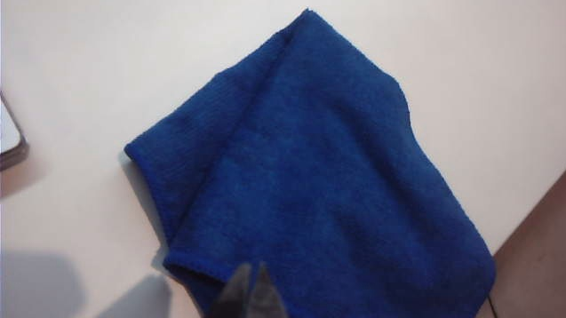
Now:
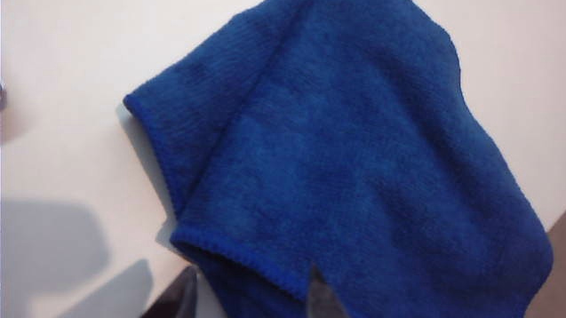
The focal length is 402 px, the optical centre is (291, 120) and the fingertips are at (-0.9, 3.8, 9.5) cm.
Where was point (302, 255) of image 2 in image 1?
[272, 273]
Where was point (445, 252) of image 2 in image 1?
[397, 269]
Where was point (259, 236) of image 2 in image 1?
[237, 258]
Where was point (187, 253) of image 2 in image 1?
[177, 275]
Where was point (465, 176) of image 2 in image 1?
[412, 203]
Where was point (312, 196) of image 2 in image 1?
[282, 224]
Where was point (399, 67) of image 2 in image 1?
[353, 113]
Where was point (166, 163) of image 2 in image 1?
[159, 200]
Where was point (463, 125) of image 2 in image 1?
[408, 159]
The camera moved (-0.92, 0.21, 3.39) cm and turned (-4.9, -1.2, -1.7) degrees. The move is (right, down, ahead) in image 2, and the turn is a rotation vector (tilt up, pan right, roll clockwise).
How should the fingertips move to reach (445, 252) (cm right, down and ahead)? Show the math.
In image 1: (397, 269)
Lens distortion: small
Corrected for the turn = (397, 269) rotated by (4.9, 1.2, 1.7) degrees = (399, 235)
Shift in x = 399 − 445 = -46 px
Pixels from centre = 399 − 291 = 108 px
Depth = (focal length × move right − pixels from centre × move ahead) / shift = (402 × (-0.92) − 108 × 3.39) / (-46) = (-369.84 − 366.12) / (-46) = -735.96 / (-46) = 16.0 cm
Right of the camera = (x − centre x) × depth / focal length = (445 − 291) × 16.0 / 402 = 6.1 cm
Down from the camera = (y − centre y) × depth / focal length = (252 − 120) × 16.0 / 402 = 5.3 cm
Offset = (right, down, depth) − fingertips = (6.1, 5.3, 16.0) − (-0.9, 3.8, 9.5) = (7.0, 1.5, 6.5) cm
Between the fingers? no
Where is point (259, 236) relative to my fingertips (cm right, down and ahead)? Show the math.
In image 1: (237, 258)
Lens distortion: small, but there's too little parallax to triangulate reliably
Depth ≈ 13.6 cm
Right of the camera = (x − centre x) × depth / focal length = (259 − 291) × 13.6 / 402 = -1.1 cm
Down from the camera = (y − centre y) × depth / focal length = (236 − 120) × 13.6 / 402 = 3.9 cm
Offset = (right, down, depth) − fingertips = (-1.1, 3.9, 13.6) − (-0.9, 3.8, 9.5) = (-0.2, 0.1, 4.1) cm
Between the fingers? no
